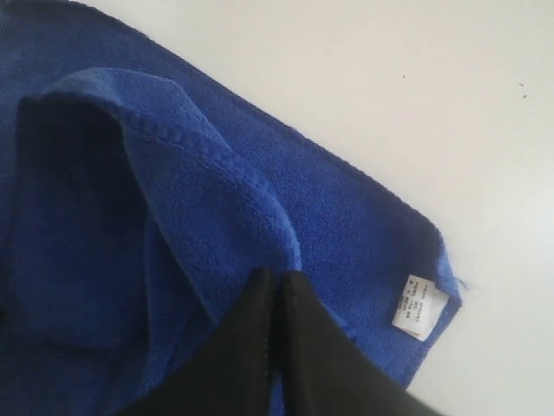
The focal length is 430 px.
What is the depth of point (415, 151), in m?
0.231
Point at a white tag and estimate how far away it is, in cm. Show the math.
Pixel: (421, 303)
Endpoints: (406, 332), (431, 282)
Apparent size = sqrt((431 - 406)**2 + (332 - 282)**2) = 56 px
Real size ~ 2.6 cm
Distance = focal length * real size / apparent size = 430 * 2.6 / 56 = 20.0 cm
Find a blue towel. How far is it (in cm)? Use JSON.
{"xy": [151, 186], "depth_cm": 13.8}
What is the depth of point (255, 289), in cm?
10.1
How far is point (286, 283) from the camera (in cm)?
10.5
